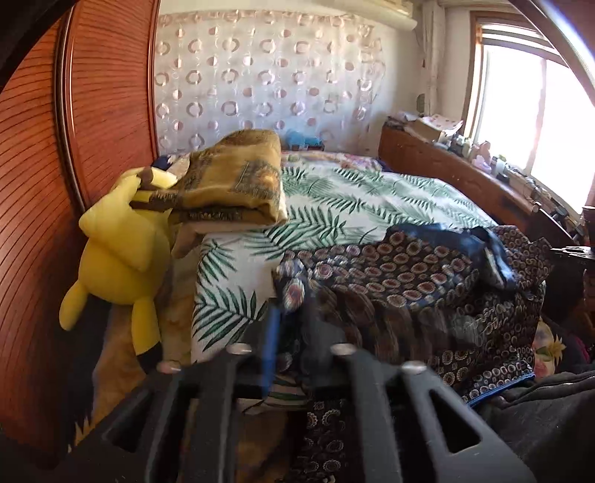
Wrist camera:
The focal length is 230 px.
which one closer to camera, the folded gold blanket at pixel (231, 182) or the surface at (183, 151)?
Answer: folded gold blanket at pixel (231, 182)
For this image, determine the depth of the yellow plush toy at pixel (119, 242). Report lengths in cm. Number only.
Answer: 33
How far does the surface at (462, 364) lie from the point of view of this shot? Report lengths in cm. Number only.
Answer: 12
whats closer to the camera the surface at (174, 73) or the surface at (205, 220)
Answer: surface at (205, 220)
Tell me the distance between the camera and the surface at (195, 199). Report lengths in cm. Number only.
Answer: 28
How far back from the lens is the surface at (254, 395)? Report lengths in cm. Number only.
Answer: 6
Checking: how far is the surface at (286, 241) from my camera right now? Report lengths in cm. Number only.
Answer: 30
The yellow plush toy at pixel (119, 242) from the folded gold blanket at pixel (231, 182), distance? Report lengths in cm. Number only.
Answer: 24
